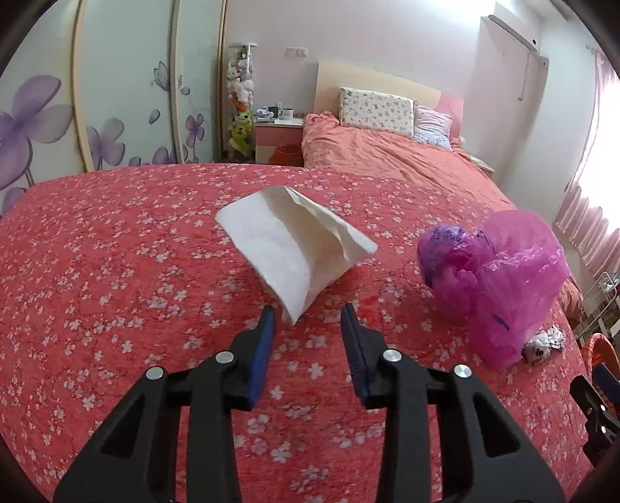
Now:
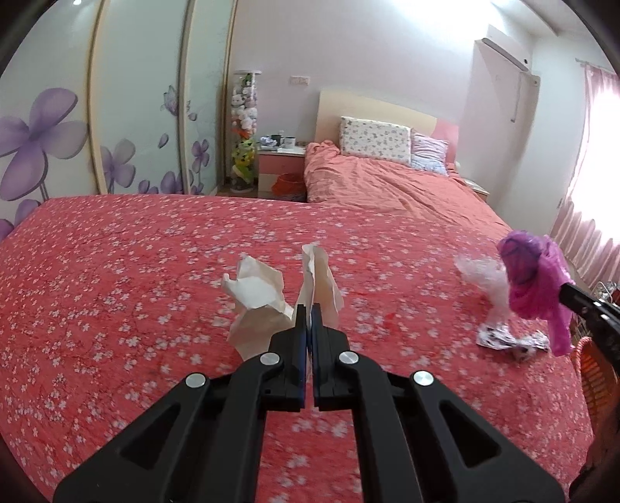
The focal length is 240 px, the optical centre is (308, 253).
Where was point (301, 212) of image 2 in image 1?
[276, 175]
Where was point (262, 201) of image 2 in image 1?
[236, 166]
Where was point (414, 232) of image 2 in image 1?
[409, 198]
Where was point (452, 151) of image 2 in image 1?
[456, 125]
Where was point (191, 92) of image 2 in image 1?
[183, 67]
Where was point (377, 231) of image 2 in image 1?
[364, 196]
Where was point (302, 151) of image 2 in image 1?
[301, 122]
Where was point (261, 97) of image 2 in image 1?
[257, 69]
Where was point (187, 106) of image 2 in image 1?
[179, 81]
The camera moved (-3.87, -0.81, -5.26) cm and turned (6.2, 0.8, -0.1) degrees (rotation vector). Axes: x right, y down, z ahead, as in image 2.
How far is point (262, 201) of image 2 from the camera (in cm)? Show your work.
Match in image 1: (236, 166)
Lens distortion: too large to triangulate
Estimated depth ~ 41.6 cm
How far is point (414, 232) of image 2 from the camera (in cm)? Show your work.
Match in image 1: (409, 198)
Lens distortion: too large to triangulate
Estimated depth ~ 39.1 cm
